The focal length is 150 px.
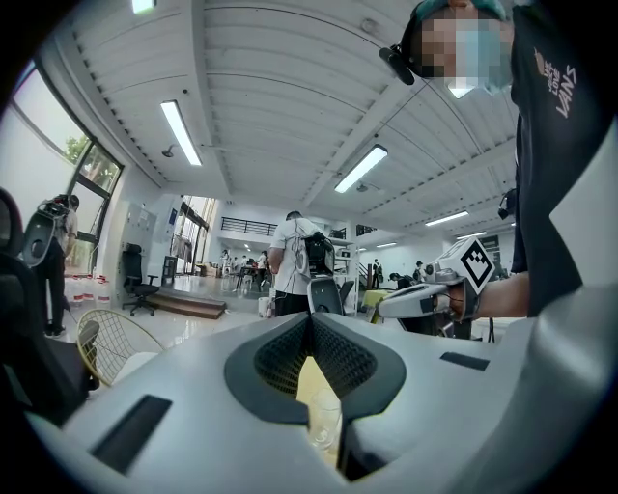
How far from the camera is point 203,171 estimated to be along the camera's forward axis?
262.1cm

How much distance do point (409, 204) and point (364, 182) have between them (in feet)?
5.421

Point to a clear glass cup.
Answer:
[323,425]

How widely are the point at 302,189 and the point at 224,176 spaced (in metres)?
1.812

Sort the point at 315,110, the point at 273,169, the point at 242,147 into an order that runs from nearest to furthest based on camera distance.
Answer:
1. the point at 315,110
2. the point at 242,147
3. the point at 273,169

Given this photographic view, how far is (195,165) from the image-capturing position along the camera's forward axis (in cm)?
240.1

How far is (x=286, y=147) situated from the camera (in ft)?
7.031

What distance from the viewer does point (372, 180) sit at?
2.843m

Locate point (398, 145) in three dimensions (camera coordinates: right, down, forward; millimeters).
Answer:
(1380, -1571, 1828)

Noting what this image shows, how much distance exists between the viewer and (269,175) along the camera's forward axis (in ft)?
9.568

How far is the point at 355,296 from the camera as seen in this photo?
3.506 metres

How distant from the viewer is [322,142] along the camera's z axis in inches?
79.31

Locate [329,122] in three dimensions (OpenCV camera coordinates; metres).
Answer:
(0.262, -1.680, 1.638)

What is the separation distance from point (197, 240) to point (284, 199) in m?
3.720

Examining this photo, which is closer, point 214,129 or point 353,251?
point 214,129

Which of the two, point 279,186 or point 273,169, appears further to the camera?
point 279,186

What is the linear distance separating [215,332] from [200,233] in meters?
4.252

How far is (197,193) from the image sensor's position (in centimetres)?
312.5
